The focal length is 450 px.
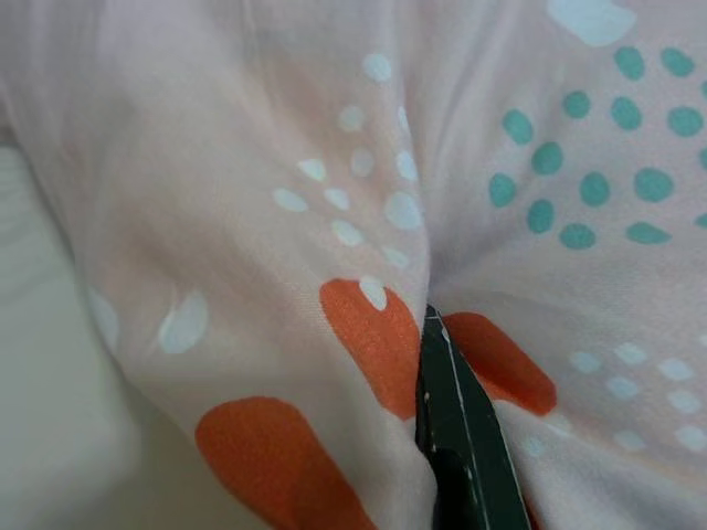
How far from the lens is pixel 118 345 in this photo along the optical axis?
0.087 meters

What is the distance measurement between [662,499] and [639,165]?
0.062m

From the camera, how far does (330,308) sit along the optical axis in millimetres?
70

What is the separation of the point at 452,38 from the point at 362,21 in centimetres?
2.0

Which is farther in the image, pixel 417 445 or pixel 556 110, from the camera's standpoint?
pixel 556 110

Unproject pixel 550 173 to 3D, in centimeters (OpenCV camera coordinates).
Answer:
(4.0, -1.9, 9.3)

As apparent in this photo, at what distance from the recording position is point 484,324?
0.093 meters

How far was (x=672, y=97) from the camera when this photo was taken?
0.091 meters

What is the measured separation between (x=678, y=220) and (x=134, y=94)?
0.110 meters

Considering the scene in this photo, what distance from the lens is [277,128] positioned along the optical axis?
94mm

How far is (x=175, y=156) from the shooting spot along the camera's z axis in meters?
0.085

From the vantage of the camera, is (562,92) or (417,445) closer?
(417,445)

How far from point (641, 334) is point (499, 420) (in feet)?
0.104

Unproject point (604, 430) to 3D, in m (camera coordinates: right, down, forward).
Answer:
(0.046, 0.031, 0.084)

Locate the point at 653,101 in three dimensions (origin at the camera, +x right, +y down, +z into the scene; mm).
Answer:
(60, -33, 91)

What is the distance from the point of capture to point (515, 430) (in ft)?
0.264

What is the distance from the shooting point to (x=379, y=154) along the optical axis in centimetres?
9.1

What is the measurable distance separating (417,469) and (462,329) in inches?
1.44

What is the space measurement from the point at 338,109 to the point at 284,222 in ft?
0.099

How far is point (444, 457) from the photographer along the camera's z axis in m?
0.065
